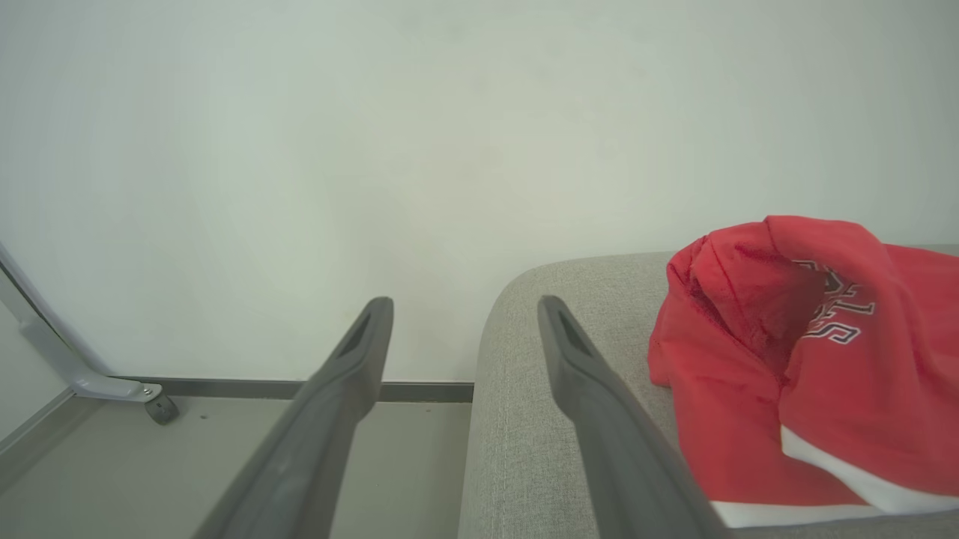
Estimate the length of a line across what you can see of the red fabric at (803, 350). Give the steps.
Real size ≈ 13.3 cm
Opposite edges: (803, 218), (803, 504)
Size in pixels = 504 - 218 = 286 px
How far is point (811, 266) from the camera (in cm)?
16.3
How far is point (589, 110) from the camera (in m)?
0.404
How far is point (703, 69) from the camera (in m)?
0.370
